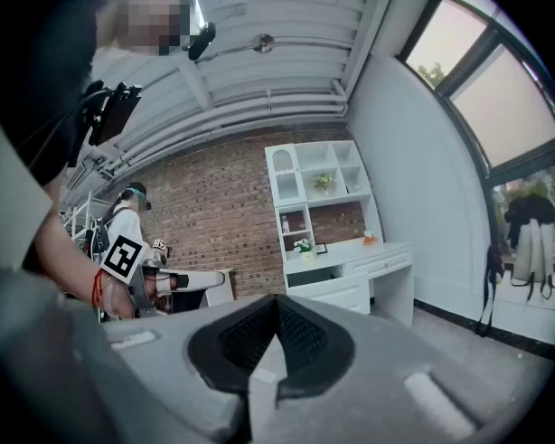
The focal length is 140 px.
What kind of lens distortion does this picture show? Fisheye, wide-angle distortion
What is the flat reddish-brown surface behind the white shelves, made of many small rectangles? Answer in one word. Wall
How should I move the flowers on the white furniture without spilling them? Hold the container upright and steady
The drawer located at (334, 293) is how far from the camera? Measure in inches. 21.1
